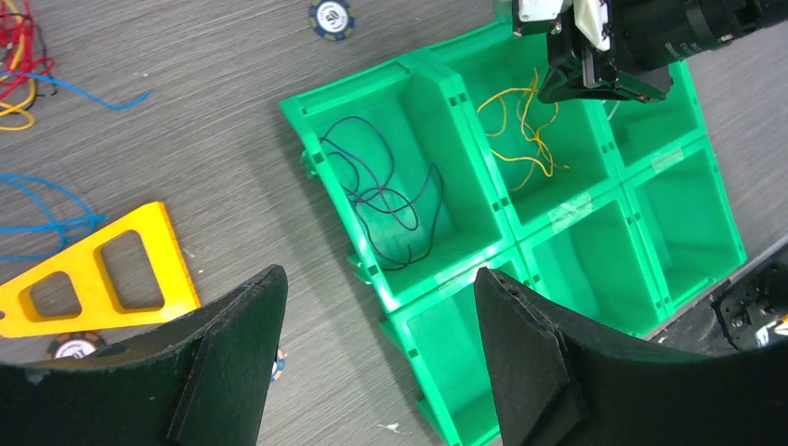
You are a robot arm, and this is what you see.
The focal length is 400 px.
Question: Is moving the gripper left a move toward the poker chip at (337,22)? Return a boolean.
Answer: true

Question: The poker chip remains still. In the picture, must the green six-compartment tray at (614,234) travel down or up to get to it?
Answer: up

Question: OK, so which way does the green six-compartment tray at (614,234) need to be slid to line up with the gripper, left or right in this view?
Answer: left

